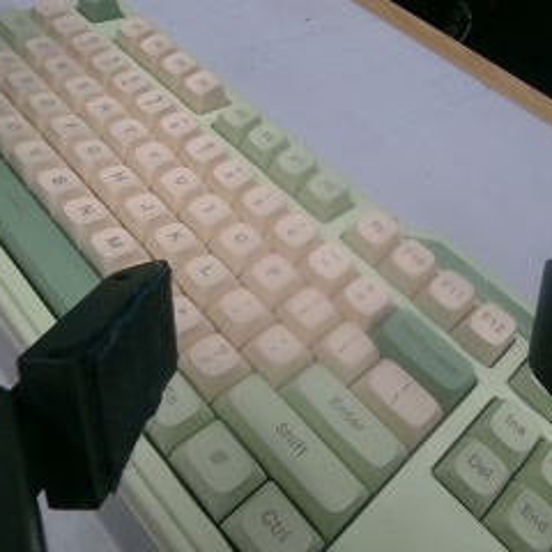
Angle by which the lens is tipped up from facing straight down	41 deg
